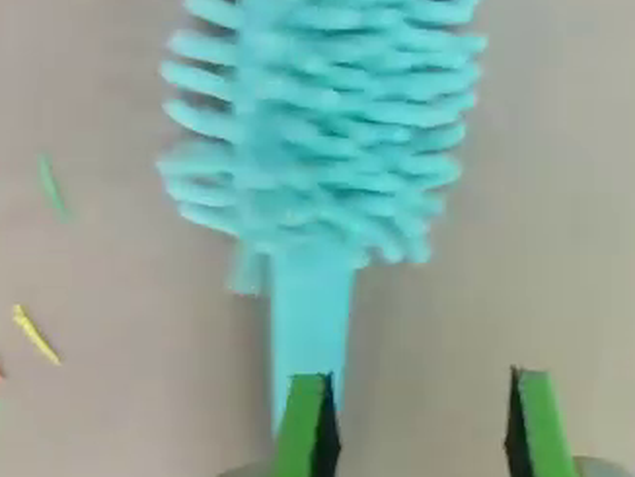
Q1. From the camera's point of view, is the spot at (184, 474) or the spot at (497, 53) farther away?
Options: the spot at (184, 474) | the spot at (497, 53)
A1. the spot at (184, 474)

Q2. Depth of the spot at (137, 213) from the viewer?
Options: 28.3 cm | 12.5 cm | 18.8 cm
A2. 28.3 cm

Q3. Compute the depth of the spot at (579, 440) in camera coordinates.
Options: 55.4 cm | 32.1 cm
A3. 32.1 cm

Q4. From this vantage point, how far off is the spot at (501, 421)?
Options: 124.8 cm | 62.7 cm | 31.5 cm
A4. 31.5 cm

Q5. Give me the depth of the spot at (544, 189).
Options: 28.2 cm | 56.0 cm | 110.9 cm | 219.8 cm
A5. 28.2 cm

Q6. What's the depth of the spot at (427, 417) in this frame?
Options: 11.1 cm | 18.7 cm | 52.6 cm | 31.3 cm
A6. 31.3 cm

